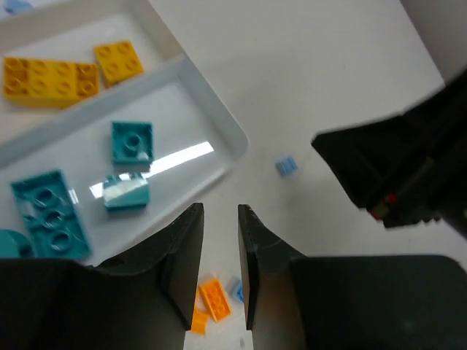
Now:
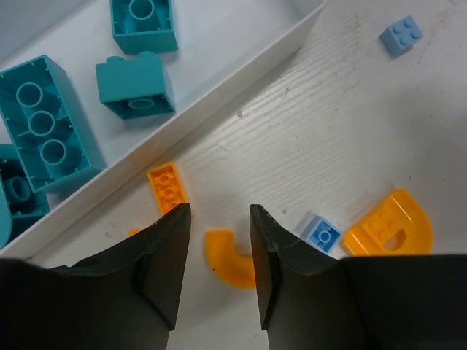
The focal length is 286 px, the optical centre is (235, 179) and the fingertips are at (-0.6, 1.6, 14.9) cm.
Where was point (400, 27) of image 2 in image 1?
[285, 161]
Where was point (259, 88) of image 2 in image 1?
[203, 194]
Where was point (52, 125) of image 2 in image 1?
[61, 220]
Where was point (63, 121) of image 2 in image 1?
[69, 218]
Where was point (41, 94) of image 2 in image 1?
[55, 197]
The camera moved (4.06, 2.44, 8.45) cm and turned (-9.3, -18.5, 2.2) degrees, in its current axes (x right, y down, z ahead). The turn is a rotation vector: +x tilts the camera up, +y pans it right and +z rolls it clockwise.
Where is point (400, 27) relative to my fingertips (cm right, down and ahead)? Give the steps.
In image 1: (285, 161)
Lens distortion: small
With the camera's turn undone = (285, 161) rotated by (9.3, 18.5, -2.2) degrees = (391, 104)
Shift in y = 104 - 27 = 77 px
Pixels from centre = 104 - 179 = -75 px
Depth = (focal length * move down - pixels from centre * move ahead) / shift = (286 * 2.44 - (-75) * 8.45) / 77 = (697.84 - (-633.75)) / 77 = 1331.59 / 77 = 17.3 cm
Right of the camera ≈ 10.1 cm
Down from the camera ≈ -9.3 cm
Offset = (right, down, depth) - fingertips = (10.1, -9.3, 17.3) - (-0.6, 1.6, 14.9) = (10.7, -10.9, 2.4) cm
Would the fingertips close on that exact spot? no
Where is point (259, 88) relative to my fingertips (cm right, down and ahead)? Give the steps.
In image 1: (203, 194)
Lens distortion: small
With the camera's turn undone = (203, 194) rotated by (9.3, 18.5, -2.2) degrees = (296, 146)
Shift in y = 146 - 88 = 58 px
Pixels from centre = 146 - 179 = -33 px
Depth = (focal length * move down - pixels from centre * move ahead) / shift = (286 * 2.44 - (-33) * 8.45) / 58 = (697.84 - (-278.85)) / 58 = 976.69 / 58 = 16.8 cm
Right of the camera = (x - centre x) * depth / focal length = (259 - 235) * 16.8 / 286 = 1.4 cm
Down from the camera = (y - centre y) * depth / focal length = (88 - 179) * 16.8 / 286 = -5.3 cm
Offset = (right, down, depth) - fingertips = (1.4, -5.3, 16.8) - (-0.6, 1.6, 14.9) = (2.0, -6.9, 1.9) cm
Would the fingertips close on that exact spot? no
